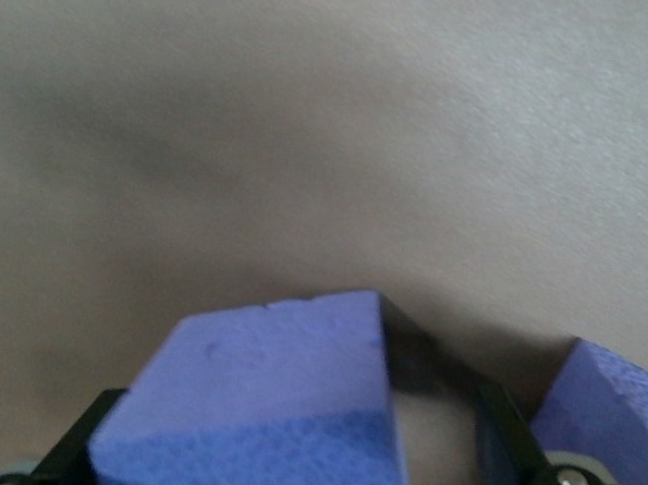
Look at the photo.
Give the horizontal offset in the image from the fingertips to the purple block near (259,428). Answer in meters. left by 0.005 meters
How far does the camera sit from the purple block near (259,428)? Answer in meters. 0.106 meters
